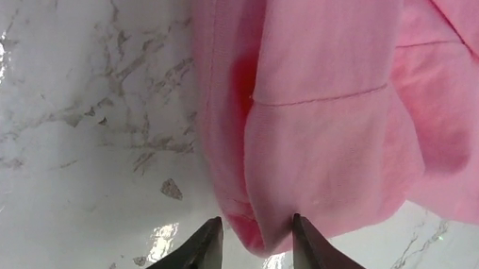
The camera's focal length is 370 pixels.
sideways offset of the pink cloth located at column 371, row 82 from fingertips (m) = right by 0.045
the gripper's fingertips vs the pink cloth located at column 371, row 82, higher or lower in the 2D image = lower
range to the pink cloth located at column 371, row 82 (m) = 0.145
